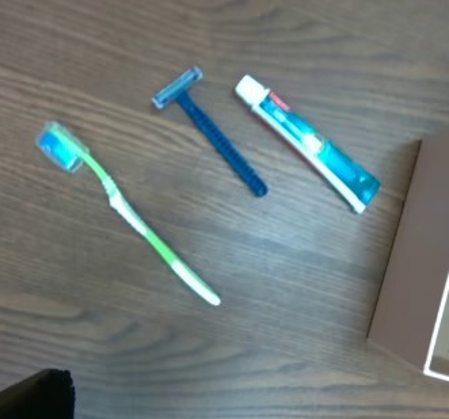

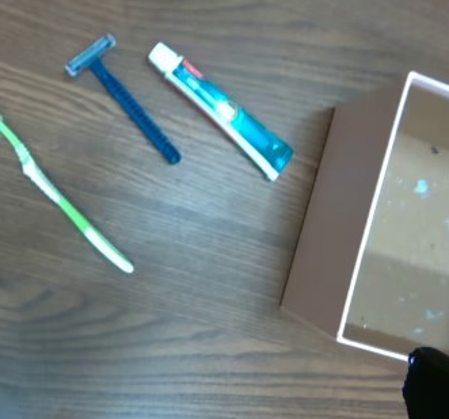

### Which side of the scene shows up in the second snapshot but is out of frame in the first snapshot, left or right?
right

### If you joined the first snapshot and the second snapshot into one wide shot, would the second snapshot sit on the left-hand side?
no

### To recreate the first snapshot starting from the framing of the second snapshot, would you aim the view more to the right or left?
left

